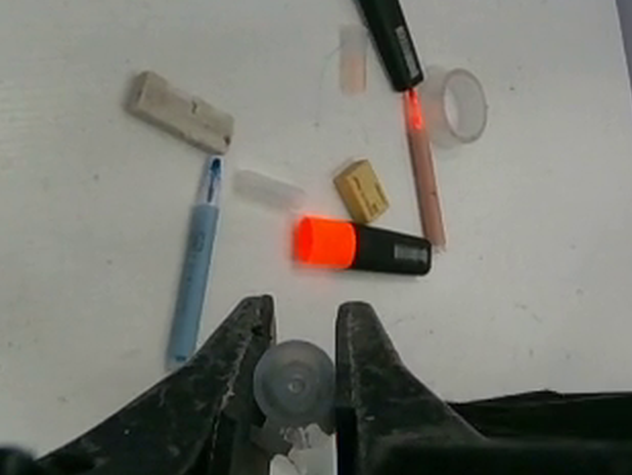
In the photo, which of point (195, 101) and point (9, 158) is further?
point (195, 101)

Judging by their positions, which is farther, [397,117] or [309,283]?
[397,117]

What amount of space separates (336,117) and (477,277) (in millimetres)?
164

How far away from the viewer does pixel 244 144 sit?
1.396ft

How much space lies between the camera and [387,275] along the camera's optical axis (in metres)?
0.494

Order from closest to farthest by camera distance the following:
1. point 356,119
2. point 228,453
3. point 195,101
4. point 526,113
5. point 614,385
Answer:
point 228,453, point 195,101, point 356,119, point 526,113, point 614,385

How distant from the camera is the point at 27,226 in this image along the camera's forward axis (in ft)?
1.136

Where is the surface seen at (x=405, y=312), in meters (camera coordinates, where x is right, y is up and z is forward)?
(0.057, -0.047, 0.504)

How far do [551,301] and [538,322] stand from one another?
23 millimetres

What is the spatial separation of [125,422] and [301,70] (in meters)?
0.384

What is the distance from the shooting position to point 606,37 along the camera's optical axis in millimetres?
699

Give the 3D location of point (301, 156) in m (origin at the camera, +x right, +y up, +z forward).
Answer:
(-0.008, 0.045, 0.453)

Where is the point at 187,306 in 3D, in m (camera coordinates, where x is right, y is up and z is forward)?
(-0.062, -0.033, 0.390)

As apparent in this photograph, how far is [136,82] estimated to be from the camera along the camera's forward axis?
1.259ft

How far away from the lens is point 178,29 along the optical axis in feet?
1.319

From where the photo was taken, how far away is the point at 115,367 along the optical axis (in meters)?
0.371

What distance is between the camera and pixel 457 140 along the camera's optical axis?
52.6 centimetres

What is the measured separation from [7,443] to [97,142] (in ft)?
0.446

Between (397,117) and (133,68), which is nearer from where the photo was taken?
(133,68)

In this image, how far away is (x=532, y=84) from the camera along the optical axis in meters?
0.616

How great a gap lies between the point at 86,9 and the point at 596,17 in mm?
482

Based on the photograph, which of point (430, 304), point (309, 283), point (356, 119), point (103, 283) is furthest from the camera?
point (430, 304)
